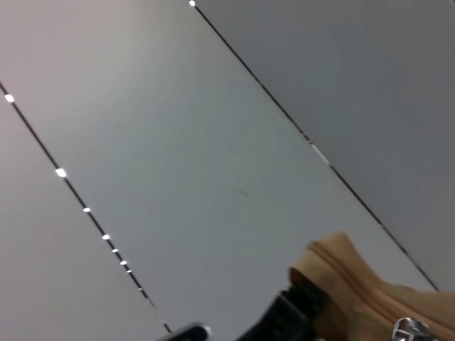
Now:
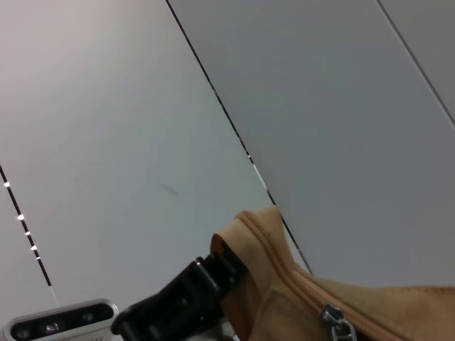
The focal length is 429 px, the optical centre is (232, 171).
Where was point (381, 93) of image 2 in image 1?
[435, 50]
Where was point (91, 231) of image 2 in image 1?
[175, 244]
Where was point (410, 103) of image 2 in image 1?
out of view
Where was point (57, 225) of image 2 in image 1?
[143, 245]
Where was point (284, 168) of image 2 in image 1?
[347, 146]
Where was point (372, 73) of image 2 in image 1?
[421, 32]
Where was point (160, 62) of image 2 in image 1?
[203, 69]
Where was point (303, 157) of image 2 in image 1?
[365, 131]
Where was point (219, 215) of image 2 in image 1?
[291, 206]
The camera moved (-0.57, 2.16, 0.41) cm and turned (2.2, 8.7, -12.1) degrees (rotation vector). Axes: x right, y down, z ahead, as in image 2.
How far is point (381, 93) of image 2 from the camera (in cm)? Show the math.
Same point in image 1: (435, 50)
Lens distortion: small
Corrected for the turn = (435, 50) rotated by (-2.2, -8.7, 12.1) degrees = (377, 110)
Shift in y = 110 − 93 = 17 px
Pixels from centre = 110 − 171 = -61 px
Depth = (focal length × move down − pixels from centre × move ahead) ÷ shift = (429 × 2.16 − (-61) × 0.41) ÷ 17 = (926.64 − (-25.01)) ÷ 17 = 951.65 ÷ 17 = 56.0 cm
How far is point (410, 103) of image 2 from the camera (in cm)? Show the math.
Same point in image 1: out of view, so can't triangulate
Depth ≈ 53.3 cm
